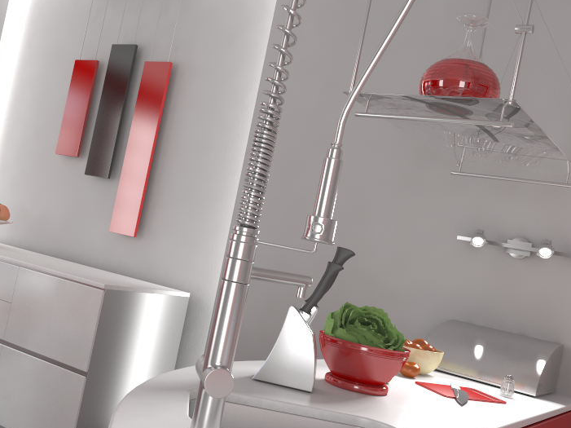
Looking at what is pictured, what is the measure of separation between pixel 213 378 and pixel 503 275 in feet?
6.59

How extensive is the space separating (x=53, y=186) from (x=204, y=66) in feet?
4.26

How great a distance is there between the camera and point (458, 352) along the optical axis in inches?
98.8

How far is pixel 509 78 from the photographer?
9.40 feet

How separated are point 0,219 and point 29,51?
4.19 ft

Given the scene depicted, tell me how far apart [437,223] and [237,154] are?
4.11 ft

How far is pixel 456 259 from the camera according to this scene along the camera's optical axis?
286 cm

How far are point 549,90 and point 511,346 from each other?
0.98 metres

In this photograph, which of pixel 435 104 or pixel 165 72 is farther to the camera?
pixel 165 72

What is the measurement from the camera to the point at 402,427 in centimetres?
142

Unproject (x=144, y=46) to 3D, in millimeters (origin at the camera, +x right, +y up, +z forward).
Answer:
(-832, 985, 4246)

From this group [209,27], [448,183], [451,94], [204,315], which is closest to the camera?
[451,94]

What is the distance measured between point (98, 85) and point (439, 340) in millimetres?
2780

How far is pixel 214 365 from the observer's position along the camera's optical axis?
0.99 m

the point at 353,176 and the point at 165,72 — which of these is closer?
the point at 353,176

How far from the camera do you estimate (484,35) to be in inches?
108

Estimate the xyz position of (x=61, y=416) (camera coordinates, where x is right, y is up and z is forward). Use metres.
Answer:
(-1.01, -0.91, 3.19)

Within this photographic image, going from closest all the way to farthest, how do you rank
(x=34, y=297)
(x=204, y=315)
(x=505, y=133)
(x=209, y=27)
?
(x=505, y=133)
(x=34, y=297)
(x=204, y=315)
(x=209, y=27)

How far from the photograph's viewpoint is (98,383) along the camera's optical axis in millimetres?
3231

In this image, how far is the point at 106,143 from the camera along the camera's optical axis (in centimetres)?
420

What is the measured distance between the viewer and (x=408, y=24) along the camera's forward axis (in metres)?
3.13

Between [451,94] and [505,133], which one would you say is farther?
[505,133]

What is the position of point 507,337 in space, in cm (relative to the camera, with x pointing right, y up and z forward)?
(78, -44, 257)
